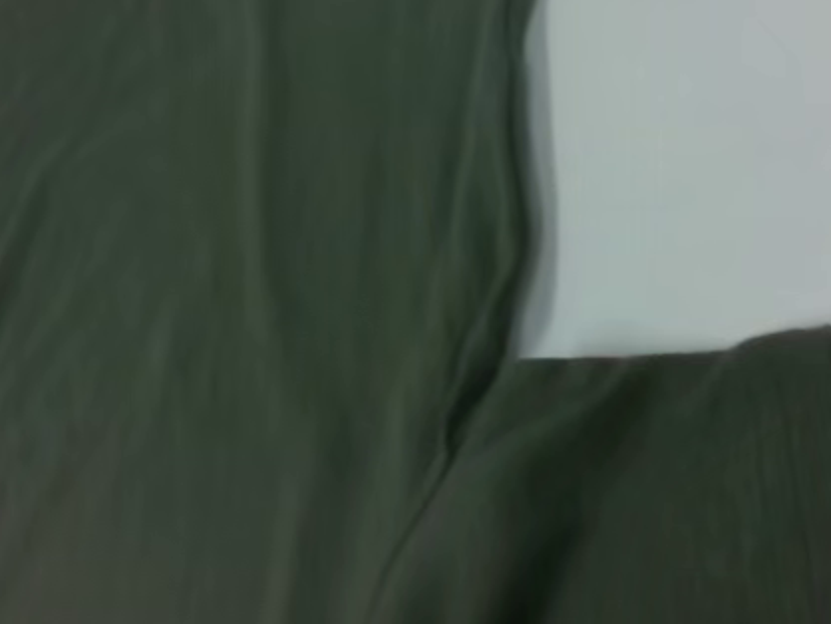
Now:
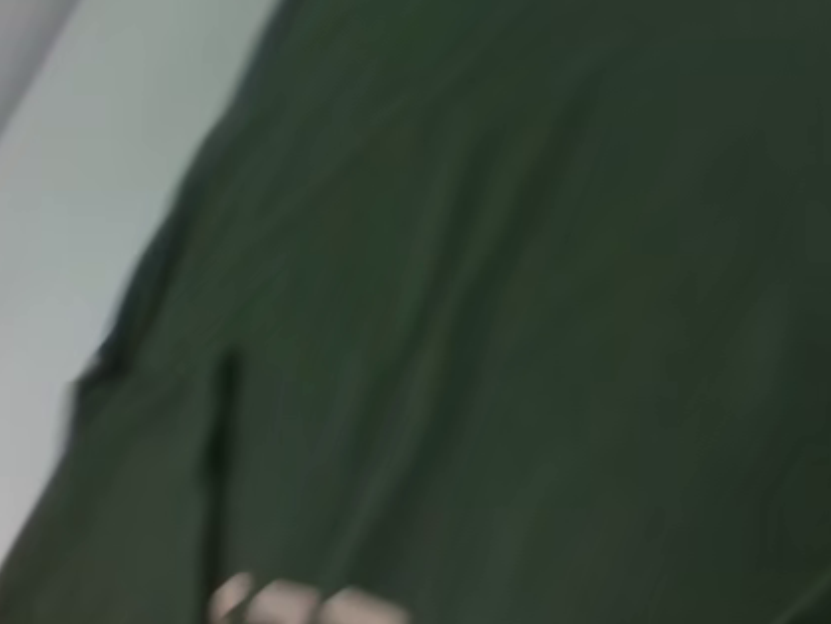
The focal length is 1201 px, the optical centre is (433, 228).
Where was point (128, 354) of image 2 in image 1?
out of view
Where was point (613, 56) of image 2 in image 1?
[64, 153]
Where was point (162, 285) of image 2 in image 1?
out of view
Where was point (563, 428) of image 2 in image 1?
[23, 476]
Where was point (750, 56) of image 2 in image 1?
[157, 129]
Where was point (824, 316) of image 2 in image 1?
[196, 320]
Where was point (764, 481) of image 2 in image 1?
[157, 464]
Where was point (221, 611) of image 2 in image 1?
out of view
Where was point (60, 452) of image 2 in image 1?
out of view
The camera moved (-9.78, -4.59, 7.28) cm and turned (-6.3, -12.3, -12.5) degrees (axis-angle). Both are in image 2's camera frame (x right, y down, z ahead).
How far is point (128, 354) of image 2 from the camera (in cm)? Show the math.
Same point in image 1: out of view, so can't triangulate
Depth by eye ~ 57.1 cm
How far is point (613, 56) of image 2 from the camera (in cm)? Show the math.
Same point in image 1: (64, 153)
Lens distortion: small
With the camera's turn undone = (64, 153) rotated by (6.3, 12.3, 12.5) degrees = (366, -24)
Parallax in x = 366 - 613 = -247 px
Pixels from centre = 366 - 433 = -67 px
Depth = (focal length * move right - pixels from centre * move ahead) / parallax = (1201 * (-9.78) - (-67) * 7.28) / (-247) = (-11745.78 - (-487.76)) / (-247) = -11258.02 / (-247) = 45.6 cm
